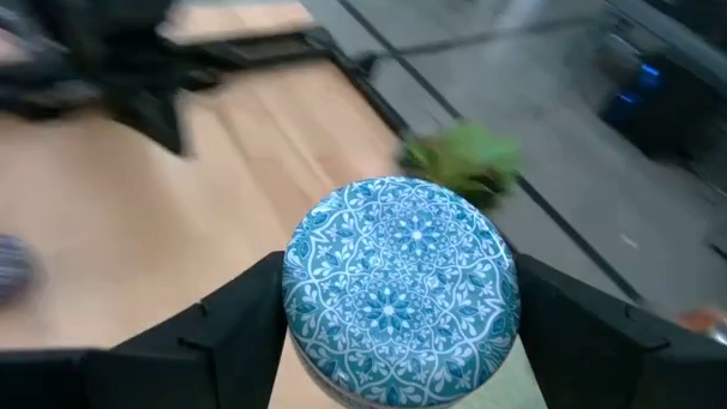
<question>From the camera's viewpoint, is point (582, 128) closer in than the blue patterned holder seen at (397, 290)?</question>
<answer>No.</answer>
<question>how far apart point (307, 293) and the blue patterned holder seen at (397, 290)
[cm]</question>
<answer>2.1 centimeters.</answer>
<question>I need to know: is point (583, 337) nearer the camera than point (314, 84) is?</question>
<answer>Yes.</answer>
<question>Looking at this photo, what's the depth of point (307, 293)? [cm]</question>
<answer>9.1 centimeters.</answer>
<question>Give the depth of point (286, 226) relative to the camera. [cm]</question>
<answer>47.6 centimeters.</answer>
<question>please estimate depth for point (686, 254)
[cm]</question>
<answer>195.5 centimeters.</answer>
